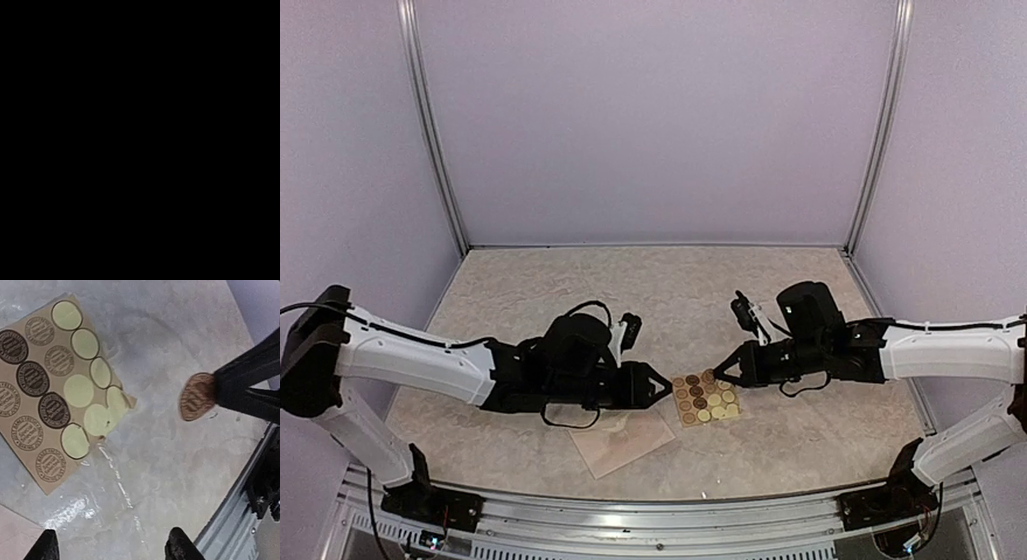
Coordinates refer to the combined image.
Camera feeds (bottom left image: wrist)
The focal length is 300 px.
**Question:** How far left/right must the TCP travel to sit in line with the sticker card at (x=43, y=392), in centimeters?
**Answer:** 4.8 cm to the left

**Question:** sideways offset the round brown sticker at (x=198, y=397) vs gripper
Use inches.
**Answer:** 1.6 in to the right

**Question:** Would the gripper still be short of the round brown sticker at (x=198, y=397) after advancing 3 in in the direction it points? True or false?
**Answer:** False

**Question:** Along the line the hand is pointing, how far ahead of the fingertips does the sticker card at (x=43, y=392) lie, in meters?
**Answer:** About 0.134 m

